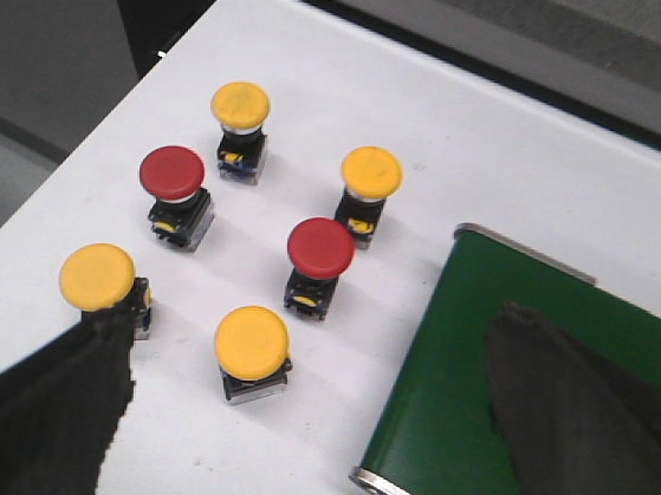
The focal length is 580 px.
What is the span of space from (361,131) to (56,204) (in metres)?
0.23

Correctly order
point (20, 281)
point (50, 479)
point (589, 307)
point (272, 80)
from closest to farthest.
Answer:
point (50, 479) → point (589, 307) → point (20, 281) → point (272, 80)

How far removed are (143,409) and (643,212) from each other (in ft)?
1.26

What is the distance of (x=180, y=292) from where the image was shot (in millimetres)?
382

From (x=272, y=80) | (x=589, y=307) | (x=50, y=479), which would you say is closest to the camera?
(x=50, y=479)

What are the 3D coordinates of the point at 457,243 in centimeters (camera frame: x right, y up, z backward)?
(7.5, 0.2, -34.6)

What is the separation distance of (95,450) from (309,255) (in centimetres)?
22.8

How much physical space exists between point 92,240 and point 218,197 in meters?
0.09

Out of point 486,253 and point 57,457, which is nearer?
point 57,457

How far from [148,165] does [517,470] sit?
0.936 ft

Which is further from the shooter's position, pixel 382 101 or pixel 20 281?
pixel 382 101

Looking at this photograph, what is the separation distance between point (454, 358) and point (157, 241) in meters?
0.21

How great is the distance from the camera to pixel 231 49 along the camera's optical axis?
0.48 m

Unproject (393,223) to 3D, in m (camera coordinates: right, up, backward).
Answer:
(0.045, 0.017, -0.421)

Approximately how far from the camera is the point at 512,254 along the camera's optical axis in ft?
1.12

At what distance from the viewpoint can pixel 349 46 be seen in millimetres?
499

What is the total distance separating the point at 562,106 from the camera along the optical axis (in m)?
0.49

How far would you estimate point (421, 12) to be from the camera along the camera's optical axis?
480 millimetres

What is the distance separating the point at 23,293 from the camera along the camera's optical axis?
1.214ft

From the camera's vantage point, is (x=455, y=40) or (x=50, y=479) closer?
(x=50, y=479)

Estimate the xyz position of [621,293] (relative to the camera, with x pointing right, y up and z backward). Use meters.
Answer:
(0.202, -0.031, -0.415)

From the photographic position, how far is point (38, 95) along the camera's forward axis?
0.99m

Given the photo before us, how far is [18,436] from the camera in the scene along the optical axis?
0.241 ft
